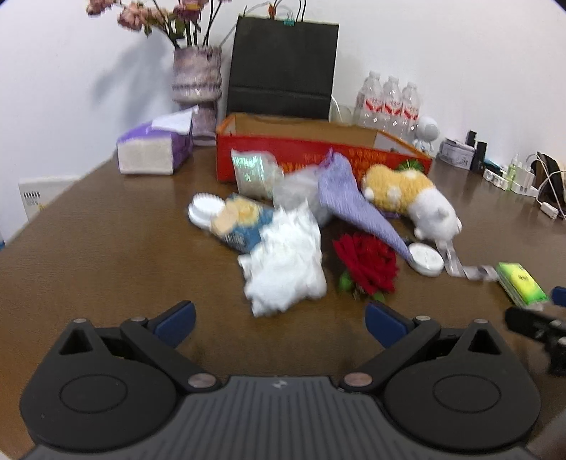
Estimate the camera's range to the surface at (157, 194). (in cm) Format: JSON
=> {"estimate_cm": 32.5}
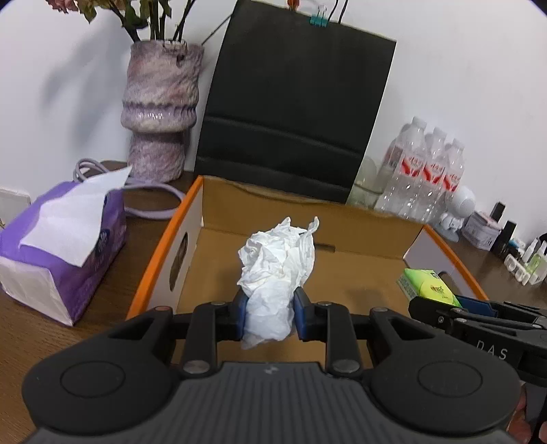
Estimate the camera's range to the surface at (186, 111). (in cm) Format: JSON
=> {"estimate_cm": 35.7}
